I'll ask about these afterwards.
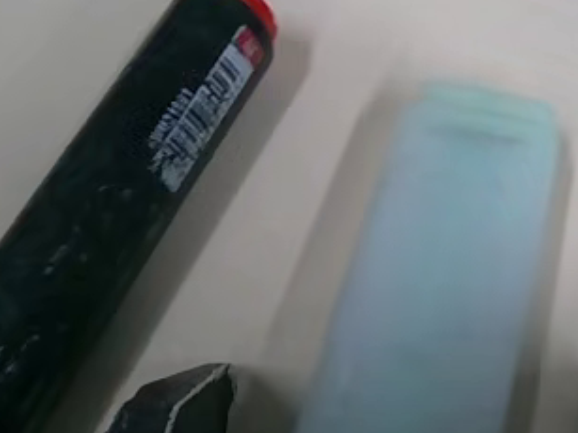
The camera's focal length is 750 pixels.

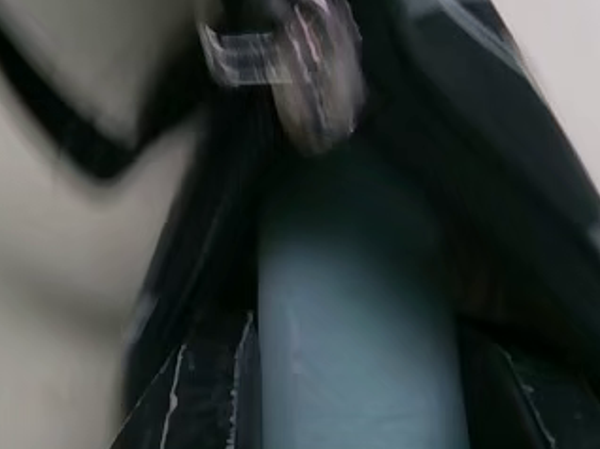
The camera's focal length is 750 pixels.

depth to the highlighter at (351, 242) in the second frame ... 9.2 centimetres
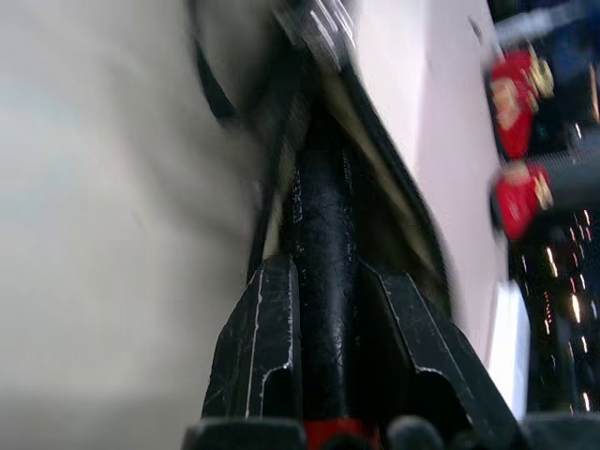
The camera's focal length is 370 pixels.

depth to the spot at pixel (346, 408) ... 7.1 centimetres
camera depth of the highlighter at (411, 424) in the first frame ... 8.9 centimetres
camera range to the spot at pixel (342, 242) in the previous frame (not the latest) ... 9.2 centimetres
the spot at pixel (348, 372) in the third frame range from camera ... 7.4 centimetres
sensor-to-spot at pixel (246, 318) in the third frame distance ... 6.8 centimetres
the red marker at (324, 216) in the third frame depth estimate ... 9.7 centimetres
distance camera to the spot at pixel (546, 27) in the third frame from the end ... 14.1 centimetres
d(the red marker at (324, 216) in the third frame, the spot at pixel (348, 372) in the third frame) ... 3.9 centimetres
